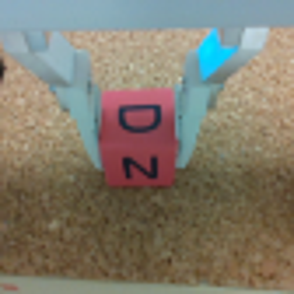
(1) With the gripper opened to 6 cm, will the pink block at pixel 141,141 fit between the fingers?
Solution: Yep
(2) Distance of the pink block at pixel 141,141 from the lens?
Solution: Close to 0.16 m.
